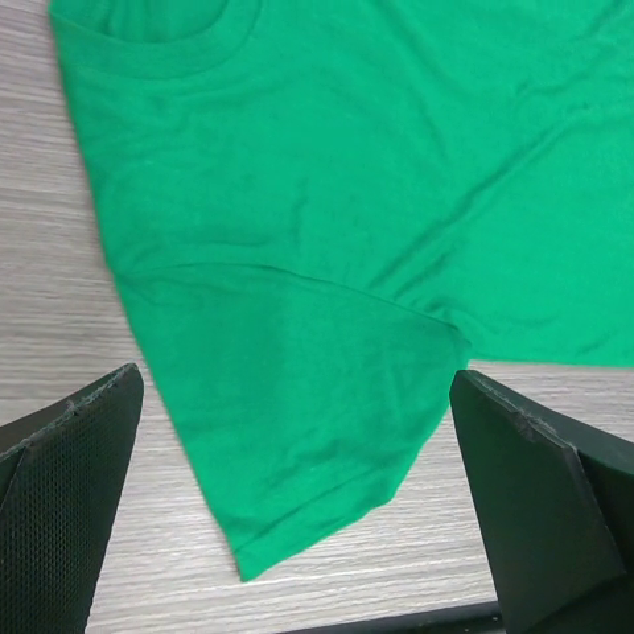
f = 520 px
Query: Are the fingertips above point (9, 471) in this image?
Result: Yes.
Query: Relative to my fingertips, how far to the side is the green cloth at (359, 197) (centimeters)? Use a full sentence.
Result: The lateral offset of the green cloth at (359, 197) from the gripper fingertips is 3 centimeters to the right.
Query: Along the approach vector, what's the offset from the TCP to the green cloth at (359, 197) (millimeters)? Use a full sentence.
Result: The along-axis distance from the fingertips to the green cloth at (359, 197) works out to 172 millimeters.
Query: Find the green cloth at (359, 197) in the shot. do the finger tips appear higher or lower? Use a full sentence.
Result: The finger tips are lower in the shot.
